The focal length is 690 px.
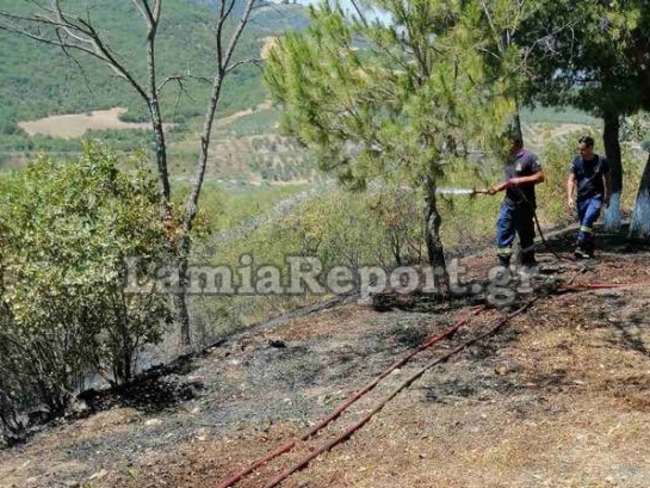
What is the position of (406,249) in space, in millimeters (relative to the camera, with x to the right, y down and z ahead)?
(1736, 128, 14806)

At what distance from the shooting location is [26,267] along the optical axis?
5738mm

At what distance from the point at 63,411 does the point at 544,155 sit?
42.5 ft

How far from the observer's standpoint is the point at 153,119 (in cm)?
826

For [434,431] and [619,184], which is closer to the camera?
[434,431]

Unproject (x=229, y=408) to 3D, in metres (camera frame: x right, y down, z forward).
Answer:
(-0.82, 1.41, 5.92)

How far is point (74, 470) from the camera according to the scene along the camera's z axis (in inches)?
197

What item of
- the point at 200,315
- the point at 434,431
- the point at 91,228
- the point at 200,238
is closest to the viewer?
the point at 434,431

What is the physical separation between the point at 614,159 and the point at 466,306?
502cm

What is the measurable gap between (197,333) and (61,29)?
701cm

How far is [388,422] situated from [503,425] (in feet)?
2.76

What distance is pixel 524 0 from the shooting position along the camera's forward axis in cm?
769

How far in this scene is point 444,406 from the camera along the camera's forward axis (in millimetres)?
5314

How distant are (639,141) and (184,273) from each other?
13.3 metres

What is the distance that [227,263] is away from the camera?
15027 millimetres

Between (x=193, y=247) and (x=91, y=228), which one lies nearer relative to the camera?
(x=91, y=228)

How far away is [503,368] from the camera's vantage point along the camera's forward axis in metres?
5.92

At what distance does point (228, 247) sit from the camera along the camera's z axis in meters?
16.0

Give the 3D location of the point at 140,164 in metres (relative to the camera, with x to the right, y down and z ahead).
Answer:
(-1.89, -0.82, 7.06)

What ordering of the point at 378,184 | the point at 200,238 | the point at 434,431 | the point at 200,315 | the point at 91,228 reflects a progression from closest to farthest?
1. the point at 434,431
2. the point at 91,228
3. the point at 200,238
4. the point at 378,184
5. the point at 200,315

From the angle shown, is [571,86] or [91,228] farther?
[571,86]

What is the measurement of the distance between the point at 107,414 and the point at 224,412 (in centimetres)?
112

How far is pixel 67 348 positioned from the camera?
6481mm
